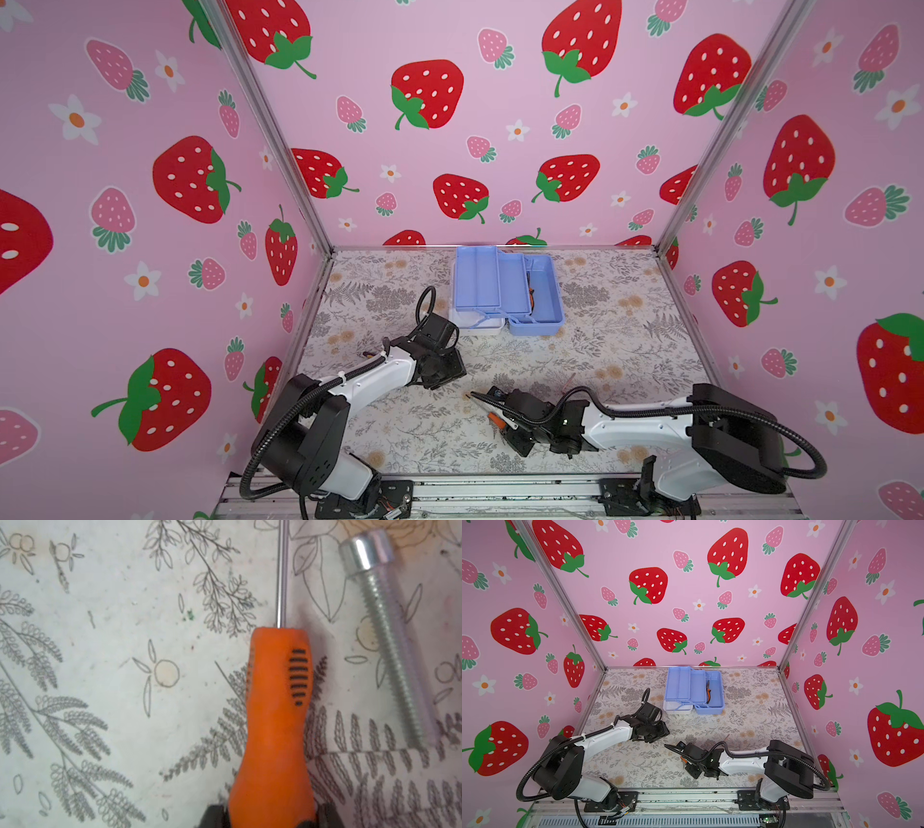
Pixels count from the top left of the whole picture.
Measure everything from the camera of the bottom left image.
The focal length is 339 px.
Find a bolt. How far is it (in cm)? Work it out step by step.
Position in the image: (390, 643)
Edges: (360, 534), (428, 746)
Size in the image = sqrt((428 - 360)**2 + (746 - 534)**2) = 223 px
True size ~ 6.5 cm
Depth = focal length * true size / size in the image = 339 * 6.5 / 223 = 9.9 cm
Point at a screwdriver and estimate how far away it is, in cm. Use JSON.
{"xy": [276, 705], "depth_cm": 8.7}
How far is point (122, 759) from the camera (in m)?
0.107
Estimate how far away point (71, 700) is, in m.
0.109
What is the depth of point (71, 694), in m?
0.109
